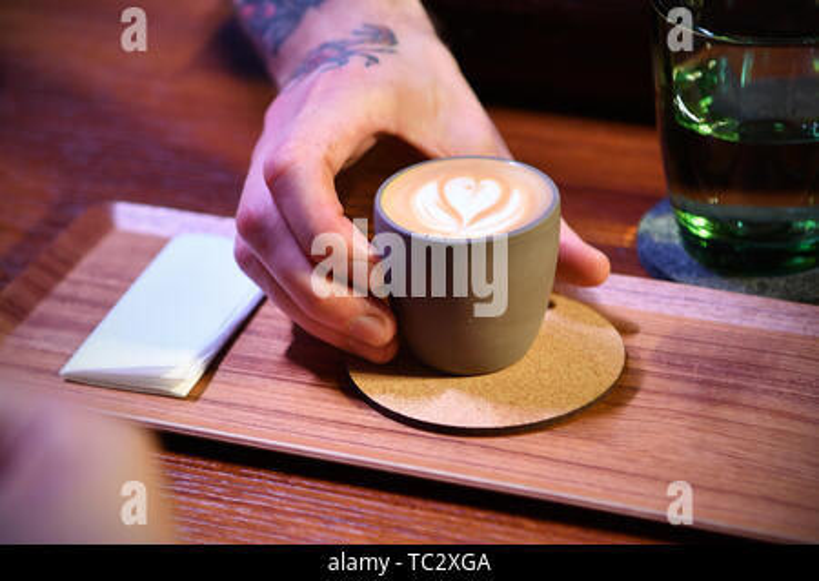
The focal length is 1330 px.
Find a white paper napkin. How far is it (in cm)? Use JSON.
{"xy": [168, 321], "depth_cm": 55.4}
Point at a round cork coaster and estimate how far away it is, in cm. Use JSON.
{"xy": [508, 390], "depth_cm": 50.5}
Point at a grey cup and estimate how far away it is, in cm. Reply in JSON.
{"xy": [455, 308], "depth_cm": 48.7}
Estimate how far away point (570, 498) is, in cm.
46.2
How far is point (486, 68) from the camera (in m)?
0.724
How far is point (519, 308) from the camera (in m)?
0.494
